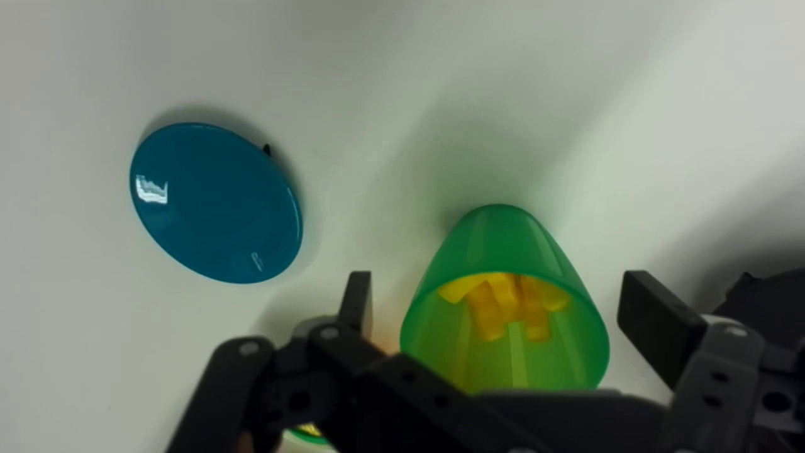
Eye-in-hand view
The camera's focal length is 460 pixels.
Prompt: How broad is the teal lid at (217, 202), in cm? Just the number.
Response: 9.7

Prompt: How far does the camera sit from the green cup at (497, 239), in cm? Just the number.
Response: 18.5

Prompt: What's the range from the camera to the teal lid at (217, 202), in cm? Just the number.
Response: 24.8

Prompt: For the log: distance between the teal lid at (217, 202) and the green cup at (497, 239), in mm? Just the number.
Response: 152

